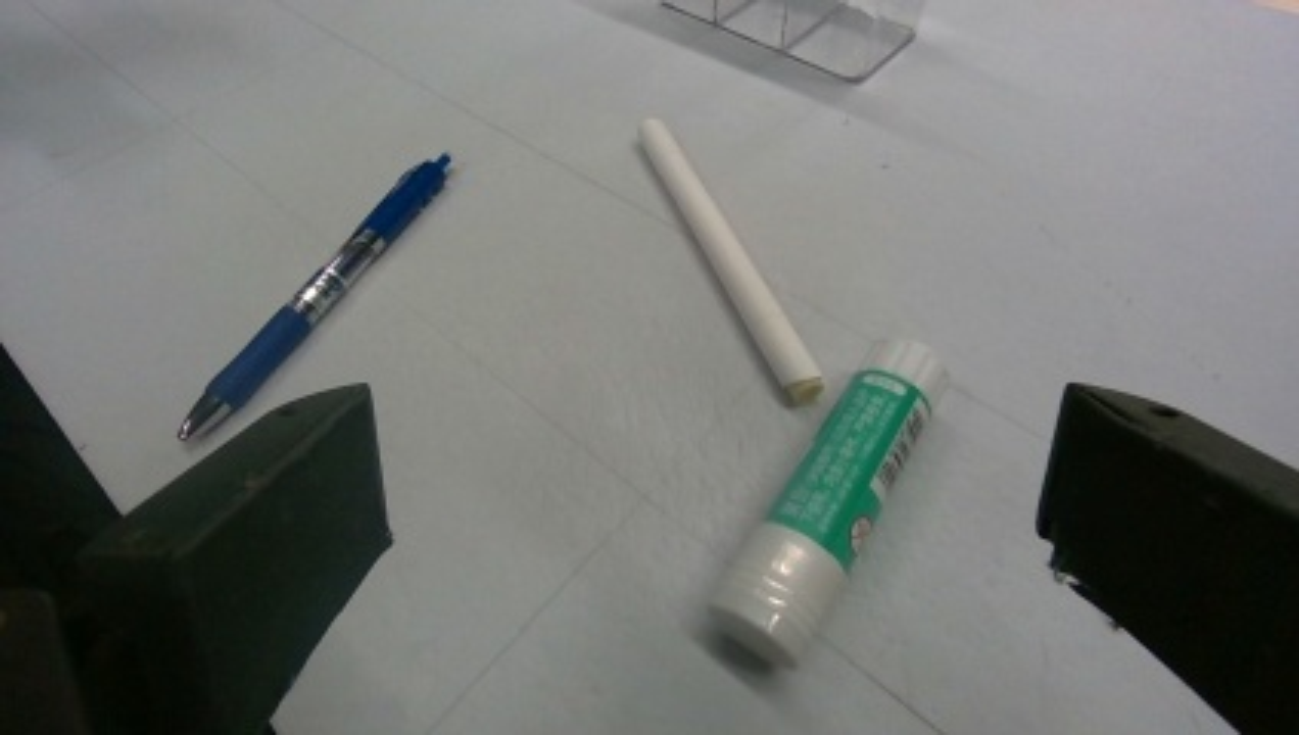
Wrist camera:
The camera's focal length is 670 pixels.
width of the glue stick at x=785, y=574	1 inch
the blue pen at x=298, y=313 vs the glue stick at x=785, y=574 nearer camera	the glue stick
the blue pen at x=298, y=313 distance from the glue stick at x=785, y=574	7 inches
